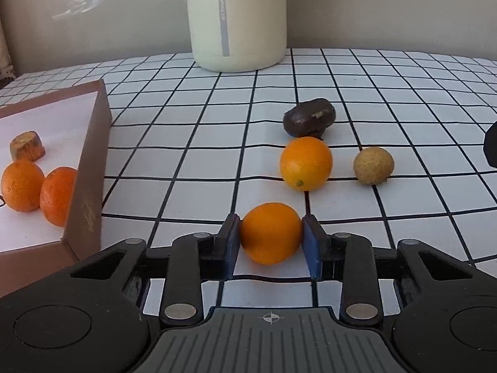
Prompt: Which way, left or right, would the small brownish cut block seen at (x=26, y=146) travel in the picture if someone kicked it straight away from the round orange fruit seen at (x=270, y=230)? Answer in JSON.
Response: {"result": "left"}

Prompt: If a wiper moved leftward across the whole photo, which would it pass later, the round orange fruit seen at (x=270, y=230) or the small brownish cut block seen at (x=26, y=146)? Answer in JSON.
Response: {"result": "the small brownish cut block"}

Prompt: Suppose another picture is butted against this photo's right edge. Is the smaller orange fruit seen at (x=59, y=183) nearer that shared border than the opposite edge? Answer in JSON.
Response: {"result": "no"}

